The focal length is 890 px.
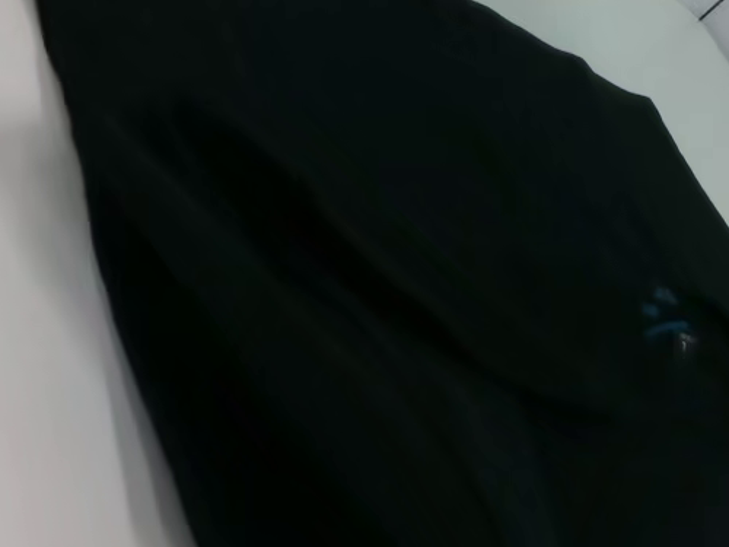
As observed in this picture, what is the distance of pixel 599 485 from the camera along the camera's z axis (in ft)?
1.04

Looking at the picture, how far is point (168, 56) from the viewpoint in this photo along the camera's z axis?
0.990 feet

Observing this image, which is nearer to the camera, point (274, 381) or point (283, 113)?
point (274, 381)

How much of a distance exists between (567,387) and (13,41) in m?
0.23

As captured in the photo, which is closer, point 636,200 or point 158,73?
point 158,73

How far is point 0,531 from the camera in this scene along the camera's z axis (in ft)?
0.57

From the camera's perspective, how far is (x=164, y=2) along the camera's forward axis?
324 mm

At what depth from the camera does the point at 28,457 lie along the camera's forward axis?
188 millimetres

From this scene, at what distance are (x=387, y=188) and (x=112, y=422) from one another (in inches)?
6.78

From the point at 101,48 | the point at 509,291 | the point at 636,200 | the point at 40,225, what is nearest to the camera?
the point at 40,225

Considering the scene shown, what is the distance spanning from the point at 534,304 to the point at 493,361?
5.8 centimetres

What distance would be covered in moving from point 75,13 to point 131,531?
0.17 m

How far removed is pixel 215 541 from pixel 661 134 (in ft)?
1.74

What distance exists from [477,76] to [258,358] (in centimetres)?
30.6

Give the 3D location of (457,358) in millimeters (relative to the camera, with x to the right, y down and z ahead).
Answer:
(32, 29, 305)

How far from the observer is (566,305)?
38.7cm

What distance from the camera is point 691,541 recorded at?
332 millimetres

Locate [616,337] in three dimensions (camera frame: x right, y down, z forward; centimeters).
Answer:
(11.3, 2.9, 39.8)

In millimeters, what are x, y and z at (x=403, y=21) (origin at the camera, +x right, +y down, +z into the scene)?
(21, -135, 475)

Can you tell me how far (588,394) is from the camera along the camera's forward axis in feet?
1.14

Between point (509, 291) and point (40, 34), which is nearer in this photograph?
point (40, 34)

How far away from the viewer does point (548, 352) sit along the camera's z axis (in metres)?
0.35

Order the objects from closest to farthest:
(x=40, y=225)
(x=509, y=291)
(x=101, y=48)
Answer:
(x=40, y=225), (x=101, y=48), (x=509, y=291)
